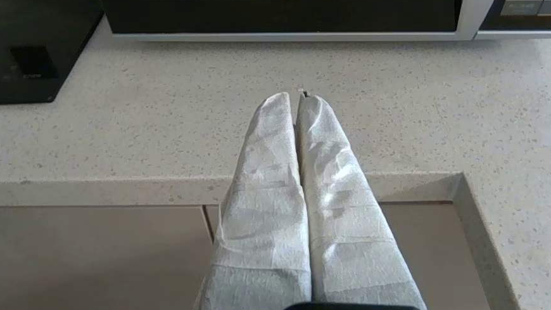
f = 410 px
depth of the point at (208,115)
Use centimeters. It's roughly 40.7 centimeters from the lens.
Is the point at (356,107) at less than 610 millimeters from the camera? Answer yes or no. yes
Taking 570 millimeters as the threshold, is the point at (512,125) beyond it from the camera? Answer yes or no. no
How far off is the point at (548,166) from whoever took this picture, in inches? Roughly 13.9 inches.
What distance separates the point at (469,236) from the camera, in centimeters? Estimated at 34.0 centimeters.
